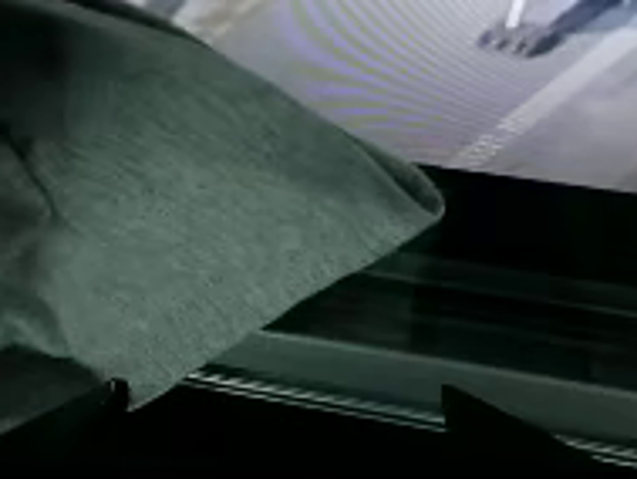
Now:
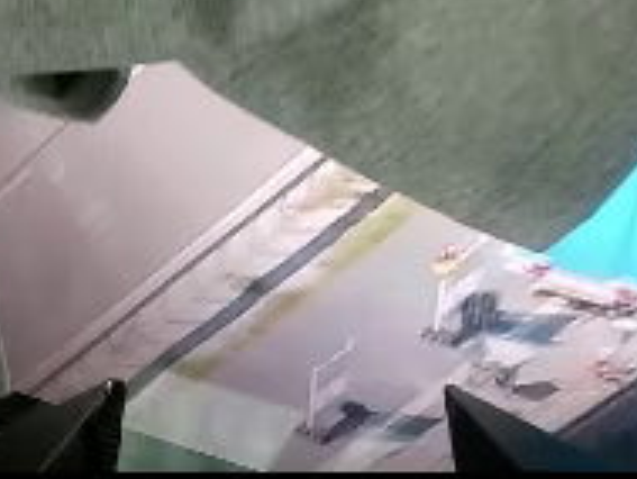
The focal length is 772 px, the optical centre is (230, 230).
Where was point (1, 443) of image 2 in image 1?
on the gripper
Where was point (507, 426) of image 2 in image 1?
on the gripper
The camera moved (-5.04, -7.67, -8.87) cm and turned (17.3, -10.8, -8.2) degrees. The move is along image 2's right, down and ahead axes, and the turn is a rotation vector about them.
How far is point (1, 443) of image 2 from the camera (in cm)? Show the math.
In image 1: it moves with the camera, so can't triangulate
Depth ~ 14.8 cm
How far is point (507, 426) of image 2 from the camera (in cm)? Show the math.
In image 1: it moves with the camera, so can't triangulate
Depth ~ 16.2 cm
